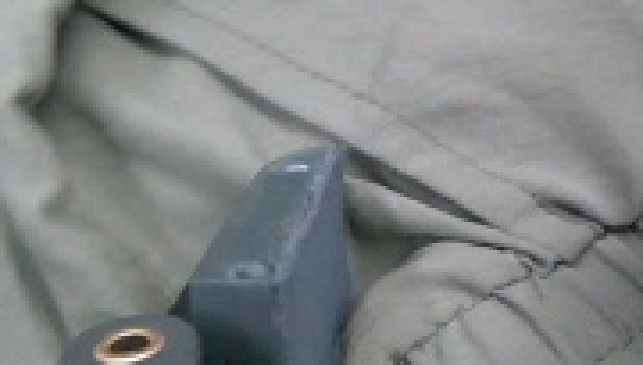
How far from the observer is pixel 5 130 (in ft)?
0.47

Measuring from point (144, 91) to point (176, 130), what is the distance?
1.6 centimetres

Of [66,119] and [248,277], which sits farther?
[66,119]

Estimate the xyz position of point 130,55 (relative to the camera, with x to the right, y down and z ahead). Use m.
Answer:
(-0.038, -0.026, 0.165)

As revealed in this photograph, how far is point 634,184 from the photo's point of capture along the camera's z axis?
12.4 cm

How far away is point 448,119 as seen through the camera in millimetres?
140

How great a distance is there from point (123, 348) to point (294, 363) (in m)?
0.02

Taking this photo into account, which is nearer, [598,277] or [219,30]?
[598,277]

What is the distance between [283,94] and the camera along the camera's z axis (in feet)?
0.48

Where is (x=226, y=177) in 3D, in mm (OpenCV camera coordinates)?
(-15, -1, 135)

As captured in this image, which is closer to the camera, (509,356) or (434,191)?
(509,356)

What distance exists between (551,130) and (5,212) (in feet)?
0.32

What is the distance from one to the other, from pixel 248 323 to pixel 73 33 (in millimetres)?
111

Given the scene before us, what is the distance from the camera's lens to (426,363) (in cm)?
10.5

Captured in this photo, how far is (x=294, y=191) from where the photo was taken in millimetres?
99

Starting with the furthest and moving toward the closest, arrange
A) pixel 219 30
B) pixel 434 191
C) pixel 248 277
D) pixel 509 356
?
pixel 219 30 > pixel 434 191 > pixel 509 356 > pixel 248 277

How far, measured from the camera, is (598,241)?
122 mm

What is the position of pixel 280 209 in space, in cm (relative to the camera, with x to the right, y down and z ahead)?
(-0.4, 0.3, 9.4)

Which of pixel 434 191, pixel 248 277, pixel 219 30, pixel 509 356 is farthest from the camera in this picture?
pixel 219 30

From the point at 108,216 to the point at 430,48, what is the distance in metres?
0.07

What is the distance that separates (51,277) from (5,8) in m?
0.06

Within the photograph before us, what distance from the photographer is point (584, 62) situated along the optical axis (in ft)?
0.47

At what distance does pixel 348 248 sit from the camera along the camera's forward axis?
0.13m
